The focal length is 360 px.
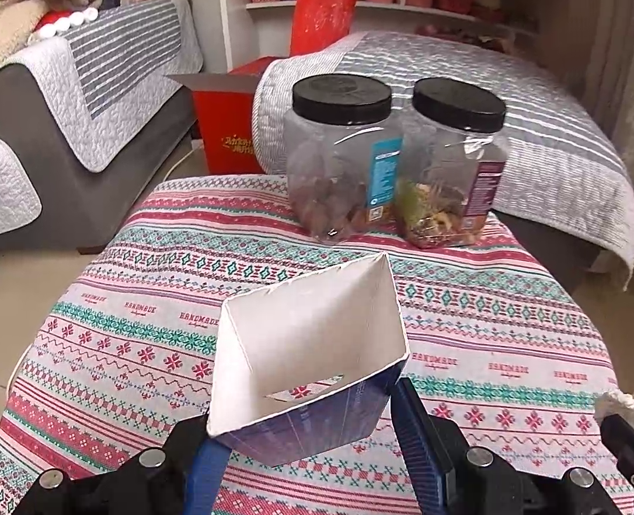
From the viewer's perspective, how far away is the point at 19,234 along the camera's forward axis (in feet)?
2.239

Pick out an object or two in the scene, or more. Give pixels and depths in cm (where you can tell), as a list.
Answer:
- open blue carton [318, 346]
- counter [499, 335]: 30.2 cm

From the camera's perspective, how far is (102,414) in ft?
0.807

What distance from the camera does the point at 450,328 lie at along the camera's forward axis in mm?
306

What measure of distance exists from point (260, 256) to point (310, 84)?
0.180 meters

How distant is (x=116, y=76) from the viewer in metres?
0.651

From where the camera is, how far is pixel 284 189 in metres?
0.445

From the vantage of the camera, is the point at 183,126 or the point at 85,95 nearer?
the point at 85,95

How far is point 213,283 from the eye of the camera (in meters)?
0.348

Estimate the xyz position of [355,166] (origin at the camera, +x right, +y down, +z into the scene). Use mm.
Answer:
(35, -84, 324)

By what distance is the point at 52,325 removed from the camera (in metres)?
0.312

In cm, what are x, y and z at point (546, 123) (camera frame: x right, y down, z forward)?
(30.3, -18.9, 38.7)

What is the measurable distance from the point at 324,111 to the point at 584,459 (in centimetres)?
37.2

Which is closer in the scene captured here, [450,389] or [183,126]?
[450,389]

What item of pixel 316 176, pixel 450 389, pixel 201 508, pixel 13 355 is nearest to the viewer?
pixel 201 508

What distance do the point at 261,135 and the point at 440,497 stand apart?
485 millimetres

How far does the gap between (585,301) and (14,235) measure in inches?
54.89

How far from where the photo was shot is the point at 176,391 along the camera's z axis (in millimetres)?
266
